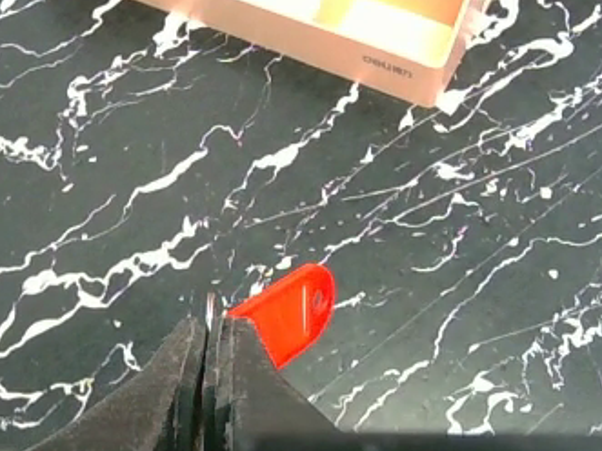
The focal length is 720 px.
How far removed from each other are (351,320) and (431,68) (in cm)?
14.8

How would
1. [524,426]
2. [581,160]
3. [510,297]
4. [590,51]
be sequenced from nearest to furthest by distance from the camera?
[524,426] < [510,297] < [581,160] < [590,51]

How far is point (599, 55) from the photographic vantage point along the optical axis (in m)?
0.451

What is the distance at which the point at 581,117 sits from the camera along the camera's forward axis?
0.434 m

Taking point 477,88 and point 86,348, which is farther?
point 477,88

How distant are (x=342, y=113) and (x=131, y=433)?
38.0cm

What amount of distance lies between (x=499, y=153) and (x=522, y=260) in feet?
0.222

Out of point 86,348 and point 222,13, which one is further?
point 222,13

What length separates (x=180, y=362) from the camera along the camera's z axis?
111 mm

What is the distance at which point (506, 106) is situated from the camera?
0.441 metres

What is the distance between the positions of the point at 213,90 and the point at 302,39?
0.066 meters

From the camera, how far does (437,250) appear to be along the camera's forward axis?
1.335 ft

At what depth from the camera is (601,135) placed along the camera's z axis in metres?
0.429

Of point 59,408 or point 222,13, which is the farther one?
point 222,13

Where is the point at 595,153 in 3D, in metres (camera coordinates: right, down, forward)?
(0.169, -0.041, 0.424)

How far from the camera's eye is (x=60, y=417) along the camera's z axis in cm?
38.2

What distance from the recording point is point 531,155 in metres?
0.426

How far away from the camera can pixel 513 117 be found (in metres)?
0.438

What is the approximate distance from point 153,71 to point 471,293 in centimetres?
24.8

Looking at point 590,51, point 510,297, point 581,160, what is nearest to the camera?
point 510,297

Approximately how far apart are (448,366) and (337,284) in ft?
0.242

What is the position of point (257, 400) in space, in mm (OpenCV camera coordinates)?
(-6, 23, 94)

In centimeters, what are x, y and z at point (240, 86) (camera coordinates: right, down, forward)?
(-3.9, -8.9, 46.1)
